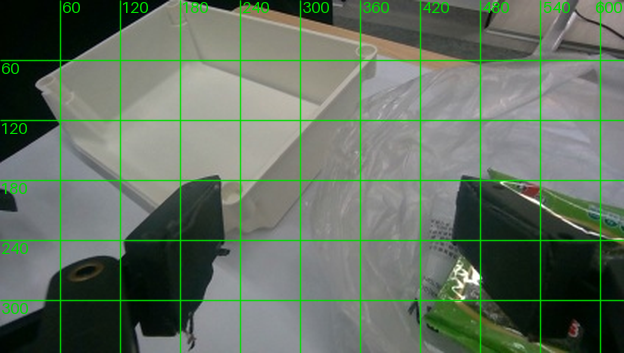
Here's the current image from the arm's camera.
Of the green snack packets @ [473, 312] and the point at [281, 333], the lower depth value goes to the green snack packets @ [473, 312].
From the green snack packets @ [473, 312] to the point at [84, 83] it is 43 cm.
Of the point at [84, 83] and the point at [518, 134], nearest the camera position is the point at [518, 134].
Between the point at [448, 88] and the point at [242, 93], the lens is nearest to the point at [448, 88].
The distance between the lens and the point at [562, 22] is 138 cm.
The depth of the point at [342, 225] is 18 cm.
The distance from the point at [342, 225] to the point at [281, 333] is 10 cm.
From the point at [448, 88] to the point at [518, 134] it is 13 cm.
